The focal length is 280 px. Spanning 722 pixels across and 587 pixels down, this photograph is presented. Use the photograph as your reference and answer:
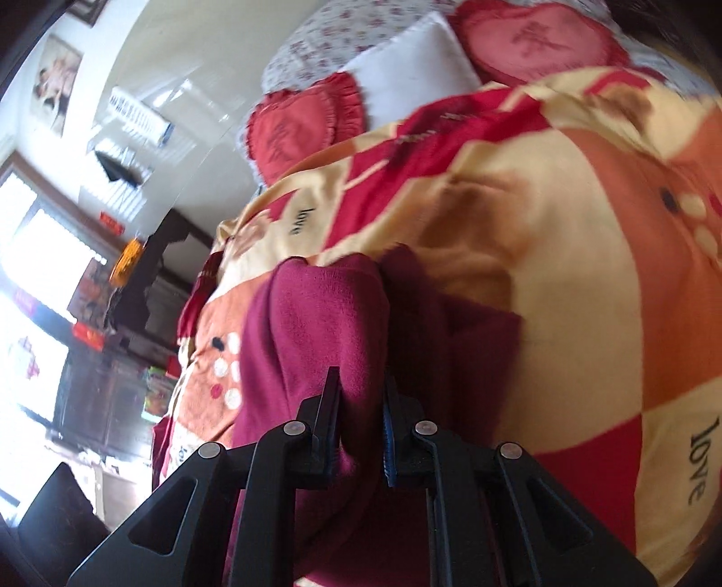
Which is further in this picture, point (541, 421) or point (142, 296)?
point (142, 296)

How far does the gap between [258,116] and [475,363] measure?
924 millimetres

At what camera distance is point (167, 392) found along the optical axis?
171.0cm

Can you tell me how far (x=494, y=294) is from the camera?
0.150 m

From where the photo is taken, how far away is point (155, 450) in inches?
15.91

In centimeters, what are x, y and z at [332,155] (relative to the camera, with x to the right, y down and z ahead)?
(-5.1, -26.1, 44.2)

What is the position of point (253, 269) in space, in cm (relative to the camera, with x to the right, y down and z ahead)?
(-15.4, -4.8, 37.2)

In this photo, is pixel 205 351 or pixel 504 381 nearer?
pixel 504 381

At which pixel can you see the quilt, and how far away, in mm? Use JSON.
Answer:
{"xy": [587, 279], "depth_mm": 125}

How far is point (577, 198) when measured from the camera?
13.7cm

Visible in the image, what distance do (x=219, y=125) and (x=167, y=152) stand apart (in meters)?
0.420

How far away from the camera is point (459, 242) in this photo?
0.578ft

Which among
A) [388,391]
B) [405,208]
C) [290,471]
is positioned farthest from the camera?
[405,208]

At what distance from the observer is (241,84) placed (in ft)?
2.772

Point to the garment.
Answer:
(334,324)

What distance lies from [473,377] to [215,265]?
559 millimetres

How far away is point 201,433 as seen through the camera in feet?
1.159

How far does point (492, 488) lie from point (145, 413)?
235.1 cm

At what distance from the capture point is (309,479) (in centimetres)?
6.3
